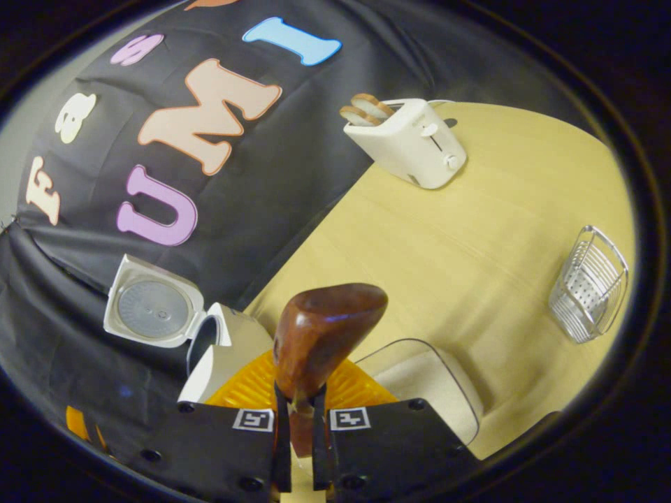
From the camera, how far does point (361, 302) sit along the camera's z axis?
0.069 m

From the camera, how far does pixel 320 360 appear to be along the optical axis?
7.0 centimetres

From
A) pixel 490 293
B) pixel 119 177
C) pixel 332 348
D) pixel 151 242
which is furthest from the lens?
pixel 151 242

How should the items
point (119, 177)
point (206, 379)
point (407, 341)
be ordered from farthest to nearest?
point (119, 177) → point (407, 341) → point (206, 379)

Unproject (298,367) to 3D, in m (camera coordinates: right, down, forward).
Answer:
(-0.012, 0.048, 0.072)

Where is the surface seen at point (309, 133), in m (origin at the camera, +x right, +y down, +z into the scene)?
(-0.062, -0.392, 0.569)

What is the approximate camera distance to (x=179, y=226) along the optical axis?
0.598 meters

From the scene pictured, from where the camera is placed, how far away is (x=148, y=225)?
0.549 metres

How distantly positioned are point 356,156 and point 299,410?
0.712m

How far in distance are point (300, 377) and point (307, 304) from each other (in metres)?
0.038

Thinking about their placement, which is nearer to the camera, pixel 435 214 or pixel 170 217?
pixel 435 214

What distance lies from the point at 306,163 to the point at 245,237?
33.7 centimetres

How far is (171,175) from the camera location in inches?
19.73

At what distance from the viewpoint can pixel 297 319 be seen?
6.5 cm

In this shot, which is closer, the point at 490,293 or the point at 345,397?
the point at 345,397

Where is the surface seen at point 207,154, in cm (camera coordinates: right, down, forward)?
(-35.3, -32.2, 51.1)

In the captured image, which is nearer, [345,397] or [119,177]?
[345,397]

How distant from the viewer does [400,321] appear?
33.0 centimetres

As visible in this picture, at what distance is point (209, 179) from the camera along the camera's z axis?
0.557 meters

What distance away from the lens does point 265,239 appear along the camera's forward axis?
0.730 m

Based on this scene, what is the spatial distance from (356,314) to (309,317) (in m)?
0.014

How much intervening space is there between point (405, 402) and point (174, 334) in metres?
0.568

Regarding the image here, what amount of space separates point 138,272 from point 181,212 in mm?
332
